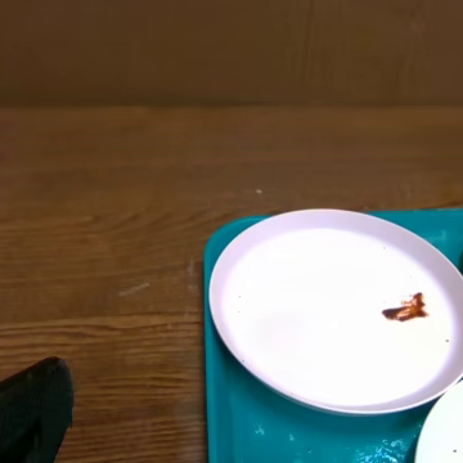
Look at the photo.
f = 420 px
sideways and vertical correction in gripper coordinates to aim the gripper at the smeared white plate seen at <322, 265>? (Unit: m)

right: 0.039 and down: 0.101

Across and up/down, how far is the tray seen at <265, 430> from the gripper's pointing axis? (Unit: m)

left: 0.004 and down: 0.134

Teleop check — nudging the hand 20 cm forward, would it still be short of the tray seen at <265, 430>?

no

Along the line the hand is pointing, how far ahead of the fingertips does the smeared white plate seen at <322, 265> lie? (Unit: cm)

22.3

